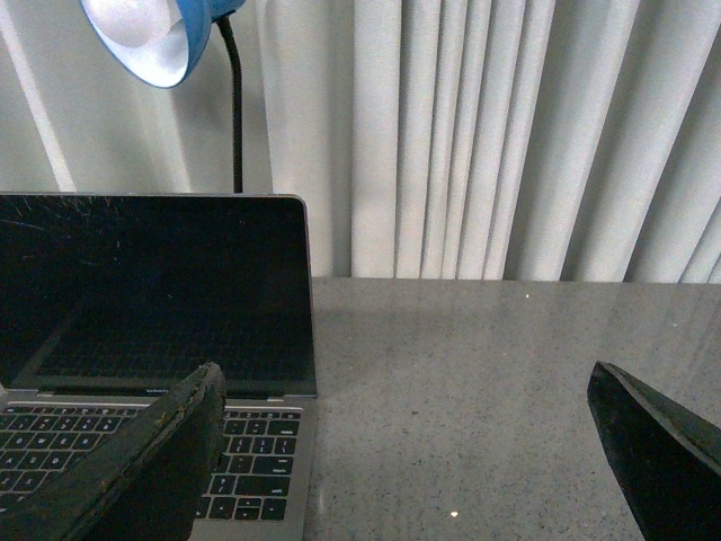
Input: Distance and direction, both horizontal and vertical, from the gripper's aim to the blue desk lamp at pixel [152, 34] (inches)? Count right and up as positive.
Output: [-6.7, +2.3]
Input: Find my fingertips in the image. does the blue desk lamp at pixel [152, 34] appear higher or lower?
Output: higher
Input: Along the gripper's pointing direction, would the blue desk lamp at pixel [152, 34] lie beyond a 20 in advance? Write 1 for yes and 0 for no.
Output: 0
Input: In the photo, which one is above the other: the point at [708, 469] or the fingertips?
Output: the fingertips
